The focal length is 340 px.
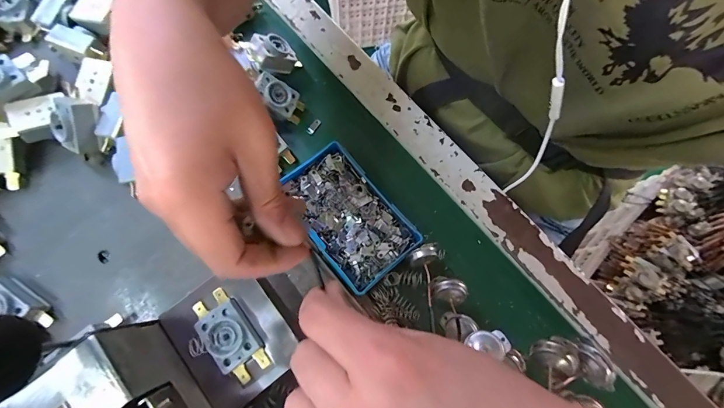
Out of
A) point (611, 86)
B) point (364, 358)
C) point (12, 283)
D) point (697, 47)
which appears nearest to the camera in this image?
point (364, 358)

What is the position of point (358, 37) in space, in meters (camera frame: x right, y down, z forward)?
(-0.012, -0.541, 1.104)

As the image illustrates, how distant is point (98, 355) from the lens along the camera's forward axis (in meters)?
0.170

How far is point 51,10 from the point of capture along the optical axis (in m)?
0.278

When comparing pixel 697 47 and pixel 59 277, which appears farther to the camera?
pixel 59 277

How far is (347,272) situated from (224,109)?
172mm

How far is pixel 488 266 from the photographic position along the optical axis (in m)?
0.297

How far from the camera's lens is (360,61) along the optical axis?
343mm

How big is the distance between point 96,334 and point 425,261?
0.213 meters

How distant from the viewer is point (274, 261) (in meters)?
0.169

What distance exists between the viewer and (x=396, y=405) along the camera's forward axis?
0.398ft

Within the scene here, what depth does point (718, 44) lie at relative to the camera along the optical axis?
15.3cm

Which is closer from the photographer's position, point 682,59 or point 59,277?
point 682,59

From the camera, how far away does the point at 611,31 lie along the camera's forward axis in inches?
7.25

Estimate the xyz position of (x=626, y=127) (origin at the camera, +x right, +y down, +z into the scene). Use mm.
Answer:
(163, -47, 210)

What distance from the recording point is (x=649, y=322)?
1.823 ft

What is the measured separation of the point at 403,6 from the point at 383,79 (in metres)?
0.824

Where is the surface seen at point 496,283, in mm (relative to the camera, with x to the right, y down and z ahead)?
(116, 69, 293)

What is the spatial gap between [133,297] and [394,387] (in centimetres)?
22.5

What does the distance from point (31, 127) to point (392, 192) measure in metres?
0.286

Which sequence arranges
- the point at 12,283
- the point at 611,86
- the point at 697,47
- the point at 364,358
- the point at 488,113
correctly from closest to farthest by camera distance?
the point at 364,358 → the point at 697,47 → the point at 611,86 → the point at 12,283 → the point at 488,113

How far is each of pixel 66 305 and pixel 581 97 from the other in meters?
0.390

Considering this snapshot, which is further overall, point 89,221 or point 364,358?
point 89,221
